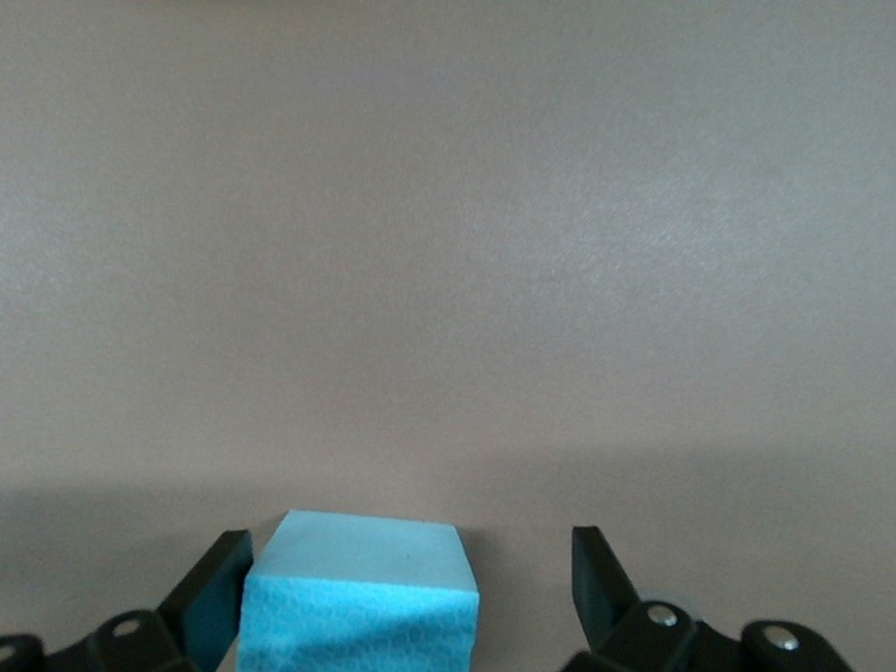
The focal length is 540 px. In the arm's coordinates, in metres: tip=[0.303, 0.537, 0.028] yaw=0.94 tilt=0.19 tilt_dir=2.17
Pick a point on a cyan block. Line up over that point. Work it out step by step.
Cyan block: pixel (359, 590)
Where the gripper would land: (415, 508)
Offset right in the picture ≈ -0.015 m
Offset up in the picture ≈ -0.006 m
Picture right, in the arm's axes = (cos(yaw), sin(yaw)) = (cos(0.94), sin(0.94)) = (0.590, 0.808)
Picture up, in the arm's axes = (-sin(yaw), cos(yaw)) = (-0.808, 0.590)
Move = offset right × picture right + offset up × picture up = -0.015 × (0.590, 0.808) + (-0.006) × (-0.808, 0.590) = (-0.004, -0.016) m
New position = tip + move = (0.303, 0.537) + (-0.004, -0.016) = (0.299, 0.521) m
Distance to move = √((-0.004)² + (-0.016)²) = 0.016 m
Lined up before moving (within 0.02 m)? 0.016 < 0.02, so yes
